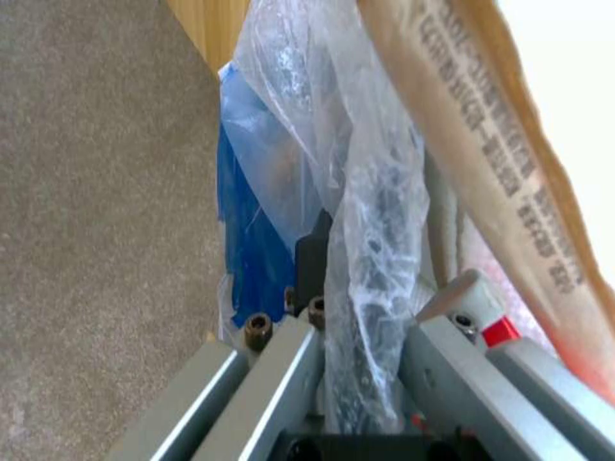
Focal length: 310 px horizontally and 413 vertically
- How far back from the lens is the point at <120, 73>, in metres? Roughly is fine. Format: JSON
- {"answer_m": 0.50}
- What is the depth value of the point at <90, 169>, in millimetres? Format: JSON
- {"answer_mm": 450}
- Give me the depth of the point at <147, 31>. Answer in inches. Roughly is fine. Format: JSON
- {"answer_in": 21}
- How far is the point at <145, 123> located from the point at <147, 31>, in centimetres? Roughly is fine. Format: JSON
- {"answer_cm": 14}
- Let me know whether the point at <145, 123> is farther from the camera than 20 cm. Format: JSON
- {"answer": true}
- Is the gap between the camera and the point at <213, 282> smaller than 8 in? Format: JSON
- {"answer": false}
